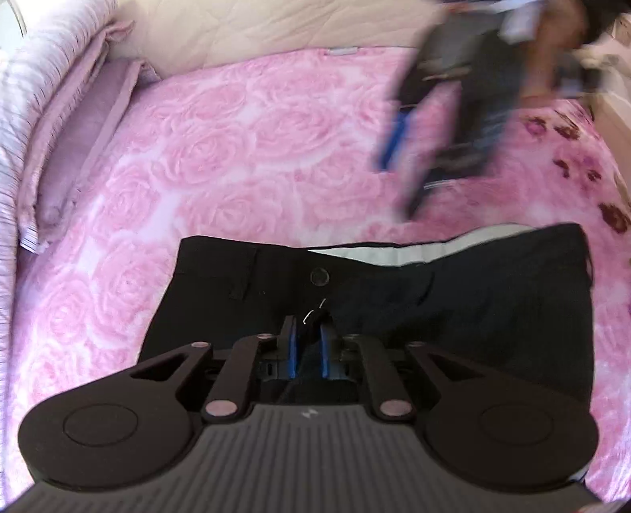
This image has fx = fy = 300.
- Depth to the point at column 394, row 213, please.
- Depth: 26.3 cm.
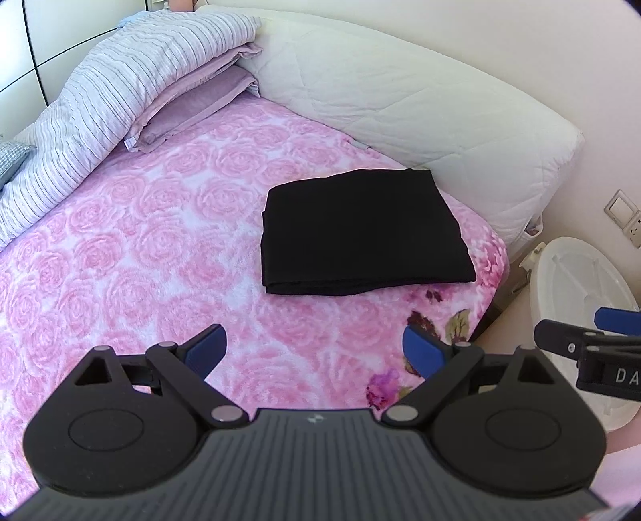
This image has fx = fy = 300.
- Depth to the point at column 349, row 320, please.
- Depth: 43.8 cm.
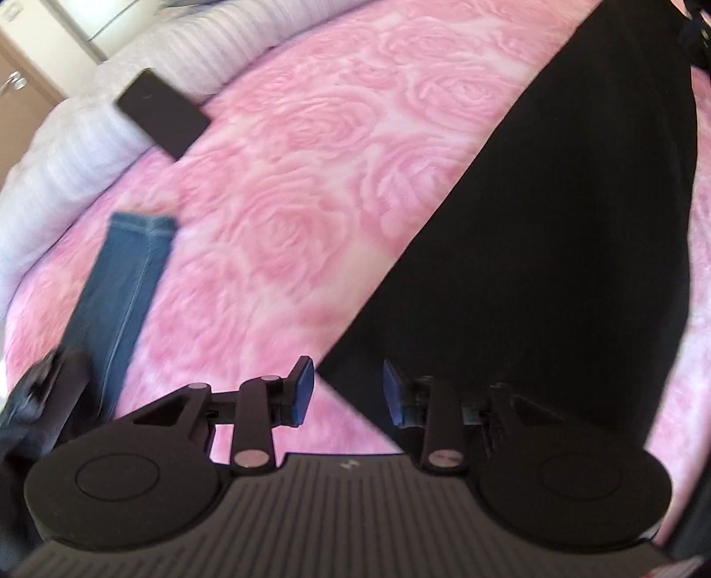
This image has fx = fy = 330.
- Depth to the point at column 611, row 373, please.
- Depth: 13.2 cm.
